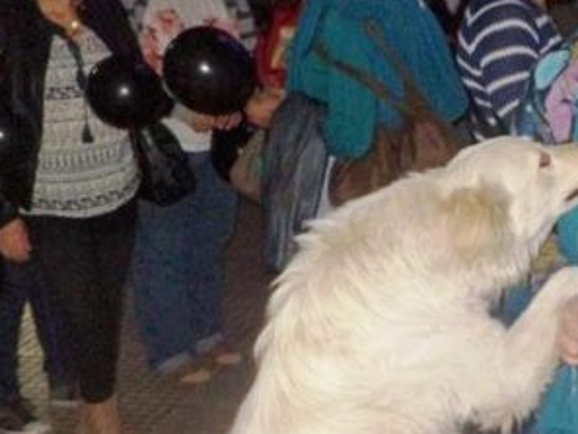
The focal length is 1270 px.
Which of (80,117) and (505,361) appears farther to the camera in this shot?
(80,117)

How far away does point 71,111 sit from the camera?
16.1 feet

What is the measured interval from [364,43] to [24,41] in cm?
151

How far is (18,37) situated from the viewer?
482cm

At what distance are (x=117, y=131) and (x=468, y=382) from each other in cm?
266

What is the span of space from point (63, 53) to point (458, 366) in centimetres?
269

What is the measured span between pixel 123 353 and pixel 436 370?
453 centimetres

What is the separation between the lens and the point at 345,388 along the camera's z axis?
103 inches

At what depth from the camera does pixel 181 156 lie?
5387 mm

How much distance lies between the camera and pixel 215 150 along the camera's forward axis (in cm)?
599

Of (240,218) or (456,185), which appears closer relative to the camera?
(456,185)

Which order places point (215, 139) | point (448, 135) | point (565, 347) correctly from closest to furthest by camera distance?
1. point (565, 347)
2. point (448, 135)
3. point (215, 139)

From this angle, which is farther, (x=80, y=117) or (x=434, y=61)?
(x=80, y=117)

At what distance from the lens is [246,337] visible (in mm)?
7136

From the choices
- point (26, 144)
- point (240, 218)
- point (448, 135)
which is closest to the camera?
point (448, 135)

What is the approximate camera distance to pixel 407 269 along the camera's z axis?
2.67 meters

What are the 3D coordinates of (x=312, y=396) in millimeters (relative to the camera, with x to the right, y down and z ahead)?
(47, 370, 2615)

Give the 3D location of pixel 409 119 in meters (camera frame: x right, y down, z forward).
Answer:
(0.37, -0.30, 3.86)

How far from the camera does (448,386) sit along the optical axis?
2.67m

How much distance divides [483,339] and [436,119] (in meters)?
1.32

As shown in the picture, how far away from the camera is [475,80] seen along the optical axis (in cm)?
387

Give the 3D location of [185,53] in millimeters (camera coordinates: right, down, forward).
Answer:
(-380, -609, 4886)

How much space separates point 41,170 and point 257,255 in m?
4.36
